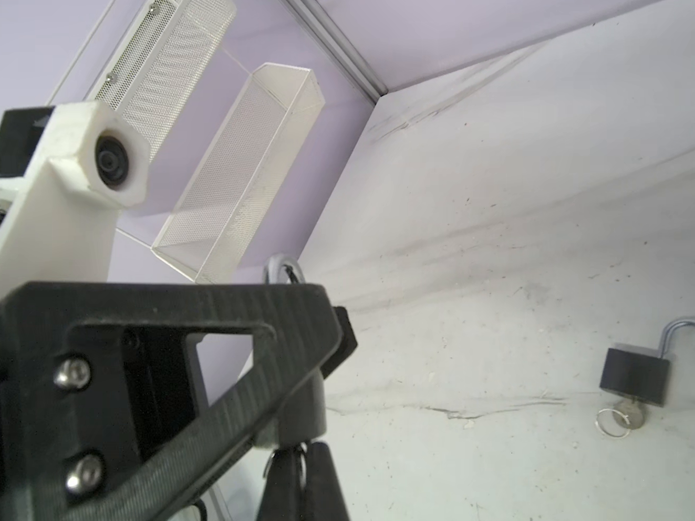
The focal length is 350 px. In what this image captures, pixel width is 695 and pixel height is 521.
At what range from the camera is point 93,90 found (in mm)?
446

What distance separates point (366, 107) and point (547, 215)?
0.486m

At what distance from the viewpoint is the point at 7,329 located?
0.071 m

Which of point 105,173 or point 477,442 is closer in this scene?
point 105,173

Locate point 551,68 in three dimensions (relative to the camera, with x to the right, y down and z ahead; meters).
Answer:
(0.235, -0.212, 0.456)

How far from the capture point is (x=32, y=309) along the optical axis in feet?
0.240

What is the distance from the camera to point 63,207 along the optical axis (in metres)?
0.113

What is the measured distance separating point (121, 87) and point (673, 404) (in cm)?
64.9

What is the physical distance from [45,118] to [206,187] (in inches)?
18.14

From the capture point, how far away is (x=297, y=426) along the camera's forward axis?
86 millimetres

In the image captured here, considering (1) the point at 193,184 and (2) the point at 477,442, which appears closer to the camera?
(2) the point at 477,442

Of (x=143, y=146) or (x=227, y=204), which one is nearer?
(x=143, y=146)

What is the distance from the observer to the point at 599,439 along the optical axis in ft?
0.893

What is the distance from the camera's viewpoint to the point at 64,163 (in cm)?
10.7

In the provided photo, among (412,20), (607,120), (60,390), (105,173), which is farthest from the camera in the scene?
(412,20)

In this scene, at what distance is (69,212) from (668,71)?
1.568 feet

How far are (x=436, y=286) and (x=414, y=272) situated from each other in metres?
0.038

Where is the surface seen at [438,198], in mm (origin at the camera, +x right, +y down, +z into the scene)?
(114, -75, 482)

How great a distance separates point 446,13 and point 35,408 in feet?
2.107

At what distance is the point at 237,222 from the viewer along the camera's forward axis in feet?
1.534

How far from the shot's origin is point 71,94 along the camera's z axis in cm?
43.5

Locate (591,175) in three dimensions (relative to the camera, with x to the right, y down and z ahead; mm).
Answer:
(221, -74, 365)

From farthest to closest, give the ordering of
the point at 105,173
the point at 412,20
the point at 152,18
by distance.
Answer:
the point at 412,20 > the point at 152,18 > the point at 105,173
